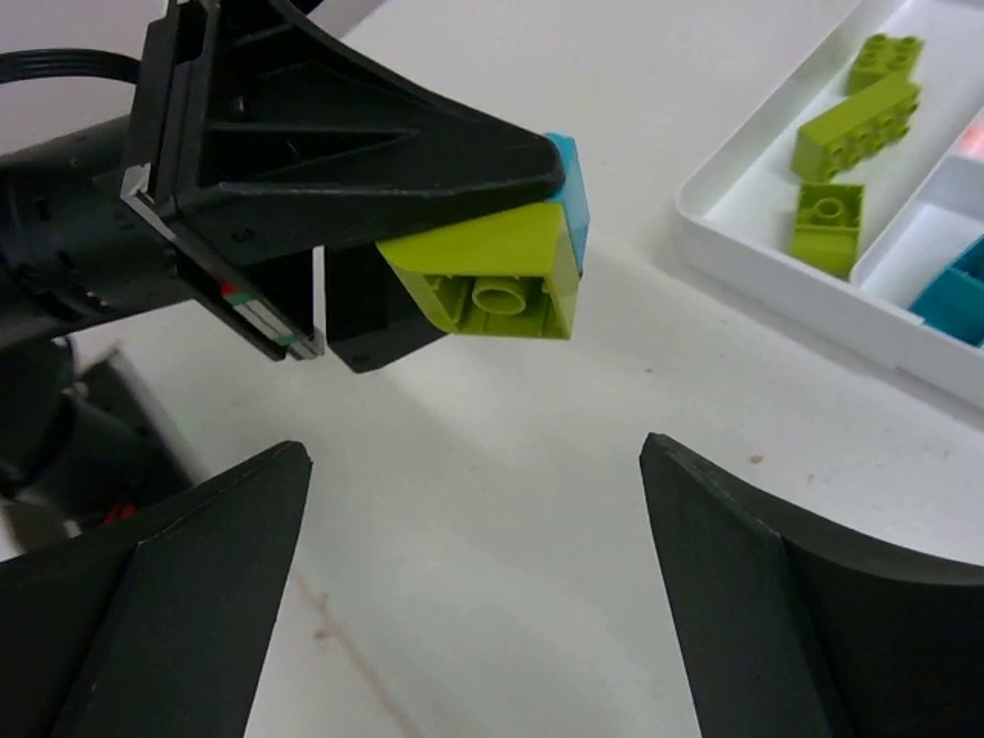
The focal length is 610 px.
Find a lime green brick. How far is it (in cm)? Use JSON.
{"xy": [497, 275], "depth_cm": 14.0}
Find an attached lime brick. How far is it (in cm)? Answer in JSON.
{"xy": [883, 57], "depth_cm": 35.6}
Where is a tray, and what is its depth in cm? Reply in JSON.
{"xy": [924, 199], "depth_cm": 31.1}
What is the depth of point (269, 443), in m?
0.371
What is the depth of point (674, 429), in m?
0.306
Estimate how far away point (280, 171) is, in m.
0.144
